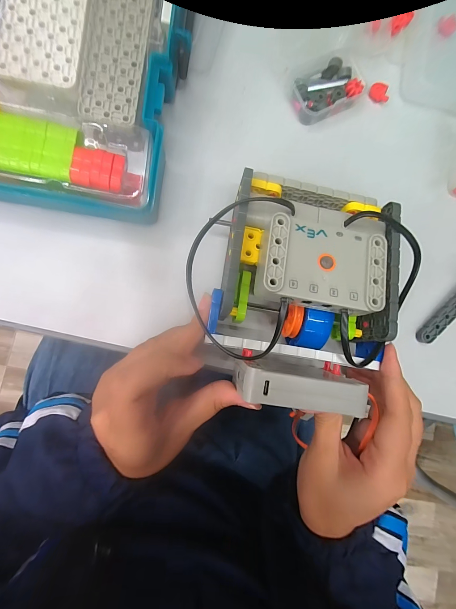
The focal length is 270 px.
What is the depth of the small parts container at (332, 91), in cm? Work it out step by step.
Edges: (297, 118), (362, 80)
Real size ≈ 6.6 cm
Apparent size = √((362 - 297)² + (118 - 80)²) = 75 px
Depth = focal length · real size / apparent size = 270 · 6.6 / 75 = 23.8 cm
